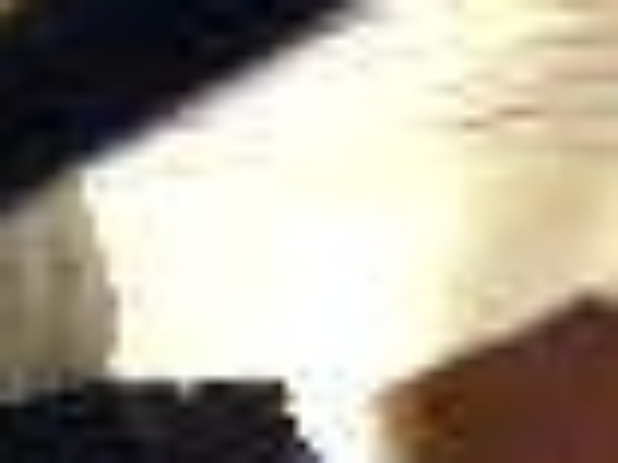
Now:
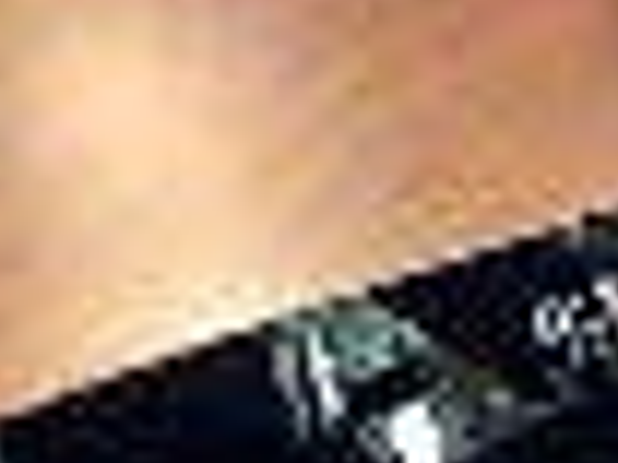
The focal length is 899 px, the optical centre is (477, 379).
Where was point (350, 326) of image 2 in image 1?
hidden
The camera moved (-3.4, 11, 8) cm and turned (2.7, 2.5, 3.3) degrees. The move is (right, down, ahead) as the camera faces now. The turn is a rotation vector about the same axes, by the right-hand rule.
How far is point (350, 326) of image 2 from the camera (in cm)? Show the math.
In image 1: hidden, so can't triangulate
Estimated depth ≈ 65.6 cm
